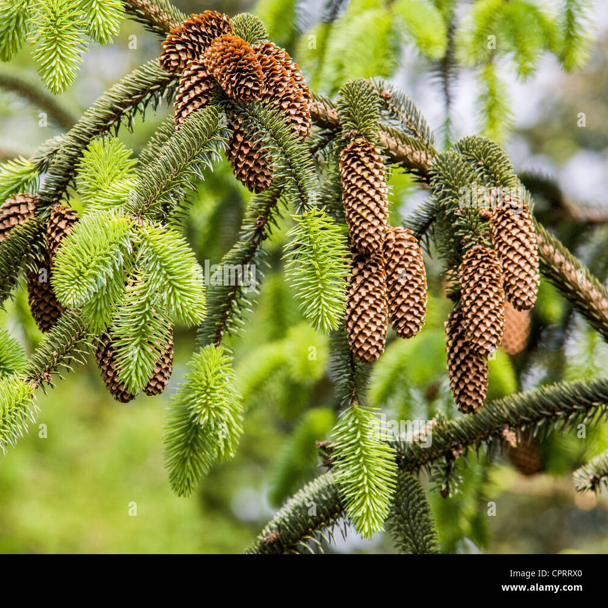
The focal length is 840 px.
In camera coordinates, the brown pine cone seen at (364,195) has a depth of 50 centimeters.
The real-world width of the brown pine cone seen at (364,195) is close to 3 centimeters.
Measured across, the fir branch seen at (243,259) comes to 3 centimeters.
